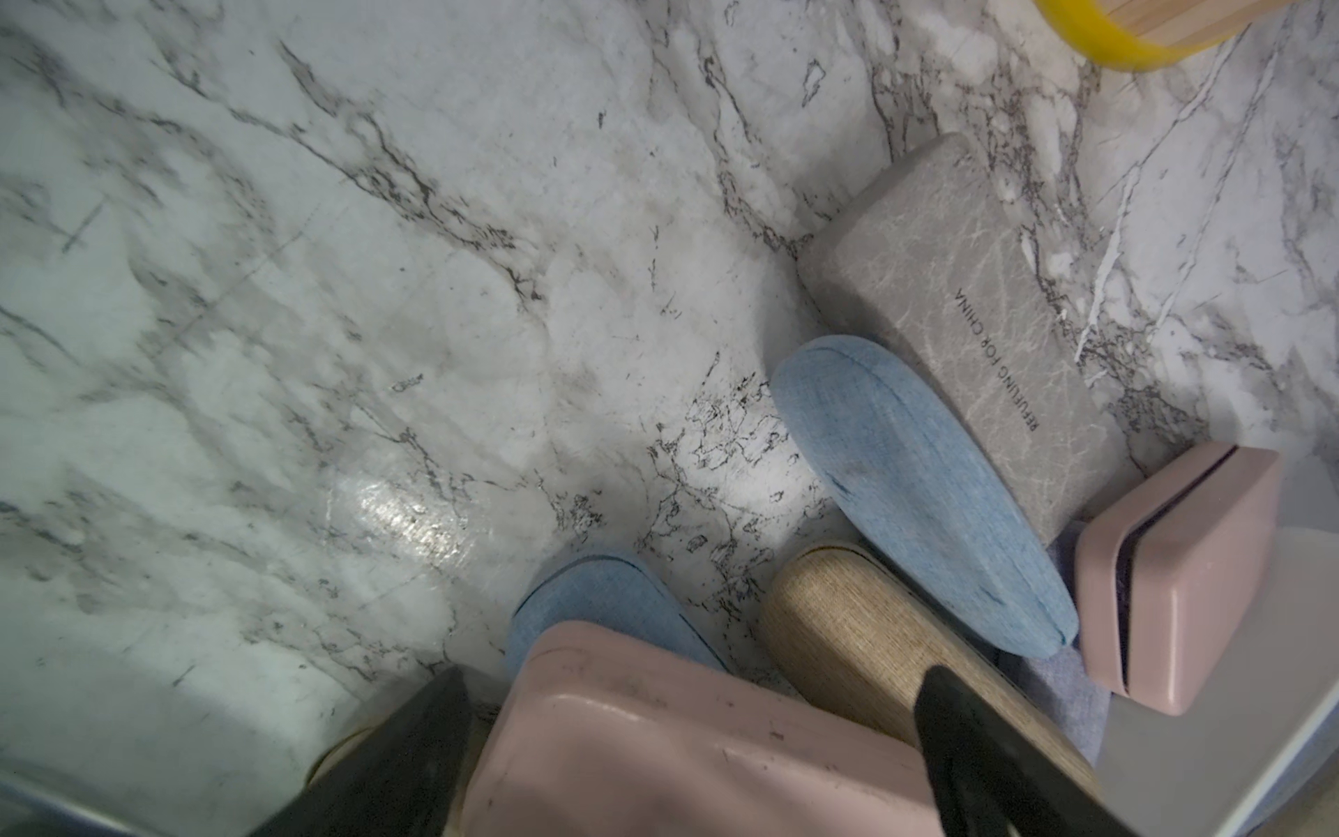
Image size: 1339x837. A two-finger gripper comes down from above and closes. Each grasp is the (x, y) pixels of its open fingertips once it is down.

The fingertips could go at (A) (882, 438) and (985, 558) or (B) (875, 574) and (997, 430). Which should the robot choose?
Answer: B

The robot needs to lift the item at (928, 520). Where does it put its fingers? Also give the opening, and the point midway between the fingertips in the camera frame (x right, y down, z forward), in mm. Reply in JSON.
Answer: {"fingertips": [[889, 557], [989, 453]], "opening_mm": 54, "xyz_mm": [98, 28, 178]}

